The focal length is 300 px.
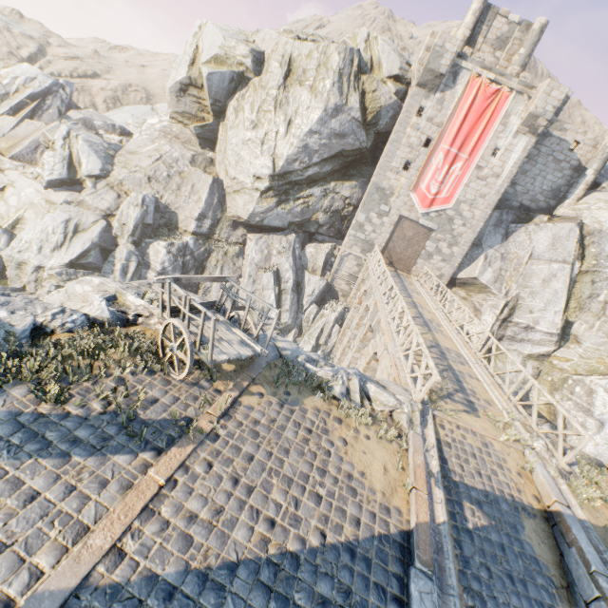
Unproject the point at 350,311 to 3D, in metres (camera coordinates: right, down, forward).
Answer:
(3.70, 0.57, 24.41)

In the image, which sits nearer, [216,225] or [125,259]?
[125,259]

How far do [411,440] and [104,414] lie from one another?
6.16 meters

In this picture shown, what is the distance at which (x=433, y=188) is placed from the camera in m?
22.4

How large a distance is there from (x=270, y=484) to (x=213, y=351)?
2498 millimetres

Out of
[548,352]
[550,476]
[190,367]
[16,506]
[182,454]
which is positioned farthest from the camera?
[548,352]

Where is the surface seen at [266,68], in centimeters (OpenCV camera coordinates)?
(-300, -1880, 2431)

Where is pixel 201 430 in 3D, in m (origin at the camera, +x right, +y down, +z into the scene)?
(-1.72, 2.13, 5.12)

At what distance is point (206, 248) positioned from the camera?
24.4 metres

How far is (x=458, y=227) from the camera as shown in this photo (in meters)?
23.4

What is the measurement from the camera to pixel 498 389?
11.3 meters

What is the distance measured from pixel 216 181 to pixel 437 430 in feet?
80.0

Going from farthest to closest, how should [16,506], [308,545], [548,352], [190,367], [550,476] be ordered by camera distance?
[548,352], [550,476], [190,367], [308,545], [16,506]

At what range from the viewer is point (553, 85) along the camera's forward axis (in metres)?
19.2

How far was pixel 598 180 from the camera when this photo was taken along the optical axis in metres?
23.8

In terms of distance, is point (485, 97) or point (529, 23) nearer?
point (485, 97)

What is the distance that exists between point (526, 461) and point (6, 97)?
134ft

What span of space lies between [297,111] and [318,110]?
1667mm

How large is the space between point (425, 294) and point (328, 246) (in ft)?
31.1

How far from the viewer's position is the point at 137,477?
4.27 m

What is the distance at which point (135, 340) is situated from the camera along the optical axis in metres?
6.29

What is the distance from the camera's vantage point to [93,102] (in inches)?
1426

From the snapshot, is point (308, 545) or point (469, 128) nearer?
point (308, 545)
